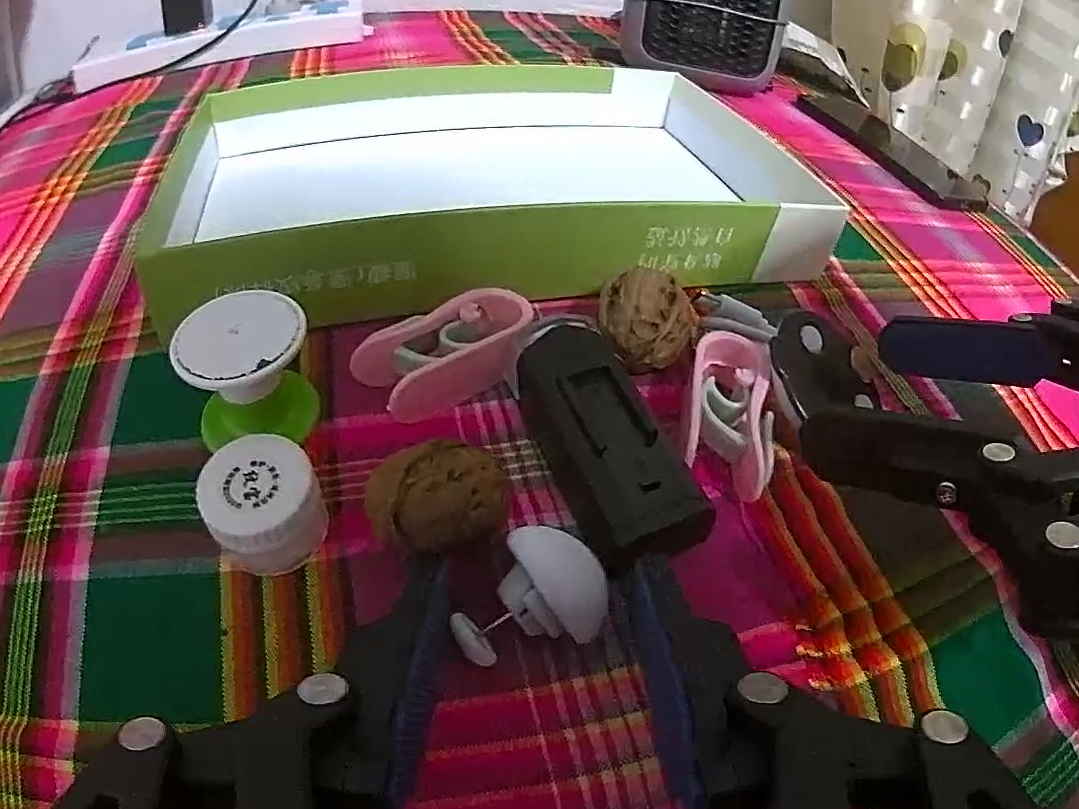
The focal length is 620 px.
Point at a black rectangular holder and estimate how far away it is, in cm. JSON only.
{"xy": [610, 446], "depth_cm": 13.6}
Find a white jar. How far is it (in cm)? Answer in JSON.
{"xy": [260, 501], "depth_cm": 11.7}
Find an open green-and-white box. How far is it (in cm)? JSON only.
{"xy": [500, 256], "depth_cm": 17.6}
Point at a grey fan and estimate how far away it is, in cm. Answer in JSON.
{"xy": [705, 1], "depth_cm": 34.6}
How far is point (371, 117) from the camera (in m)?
0.265
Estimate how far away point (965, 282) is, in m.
0.258
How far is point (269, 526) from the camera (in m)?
0.114
